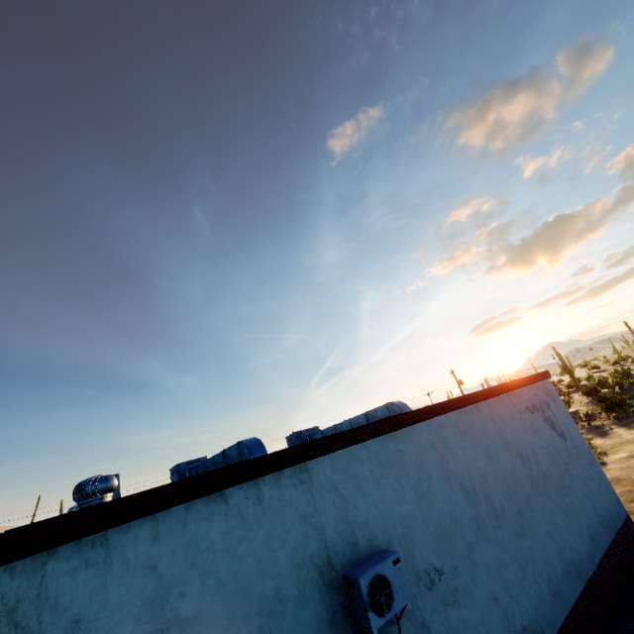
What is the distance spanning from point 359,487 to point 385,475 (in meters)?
0.62

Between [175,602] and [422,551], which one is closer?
[175,602]

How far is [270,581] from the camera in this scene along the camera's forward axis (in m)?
3.82

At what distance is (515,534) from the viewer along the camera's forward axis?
632cm

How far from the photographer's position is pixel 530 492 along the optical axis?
718cm

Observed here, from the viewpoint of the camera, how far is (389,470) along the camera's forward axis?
5.49 meters

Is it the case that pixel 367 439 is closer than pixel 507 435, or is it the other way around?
pixel 367 439

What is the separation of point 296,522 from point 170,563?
1.57 meters

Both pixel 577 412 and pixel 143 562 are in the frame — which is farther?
pixel 577 412

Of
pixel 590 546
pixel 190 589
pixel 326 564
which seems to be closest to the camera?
pixel 190 589

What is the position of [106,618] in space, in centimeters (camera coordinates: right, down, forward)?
(-200, 286, 301)

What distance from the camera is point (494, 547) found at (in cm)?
588

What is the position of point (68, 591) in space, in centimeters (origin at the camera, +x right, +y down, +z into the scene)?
(-232, 257, 296)

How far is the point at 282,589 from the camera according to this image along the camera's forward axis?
3.85 metres

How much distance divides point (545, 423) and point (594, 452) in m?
14.6

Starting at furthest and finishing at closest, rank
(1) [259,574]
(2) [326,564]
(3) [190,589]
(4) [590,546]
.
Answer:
(4) [590,546], (2) [326,564], (1) [259,574], (3) [190,589]

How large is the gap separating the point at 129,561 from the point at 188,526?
0.61 meters

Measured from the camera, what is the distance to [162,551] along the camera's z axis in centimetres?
345

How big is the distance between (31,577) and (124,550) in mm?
728

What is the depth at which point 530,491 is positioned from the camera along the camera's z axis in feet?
23.6

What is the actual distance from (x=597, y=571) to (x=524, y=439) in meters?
2.93

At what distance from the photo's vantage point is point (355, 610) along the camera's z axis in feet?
13.1

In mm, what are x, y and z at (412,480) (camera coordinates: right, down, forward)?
(1697, 2911, 5629)
